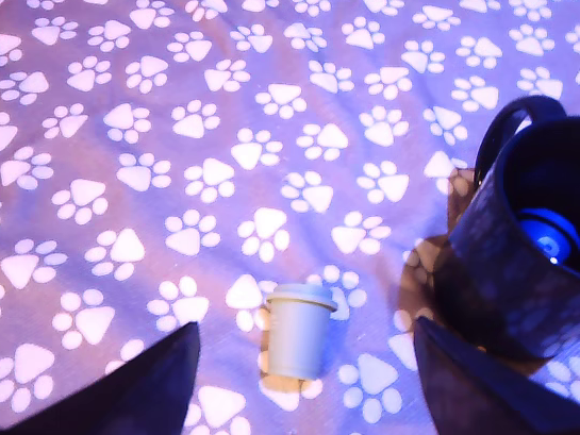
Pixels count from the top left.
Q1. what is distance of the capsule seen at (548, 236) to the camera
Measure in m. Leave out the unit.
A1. 0.234

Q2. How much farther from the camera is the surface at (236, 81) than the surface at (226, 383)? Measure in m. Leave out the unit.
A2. 0.101

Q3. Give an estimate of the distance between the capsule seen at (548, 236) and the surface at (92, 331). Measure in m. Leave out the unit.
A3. 0.235

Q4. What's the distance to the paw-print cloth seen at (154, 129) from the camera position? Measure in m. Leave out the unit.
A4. 0.321

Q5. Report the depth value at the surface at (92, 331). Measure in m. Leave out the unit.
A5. 0.252

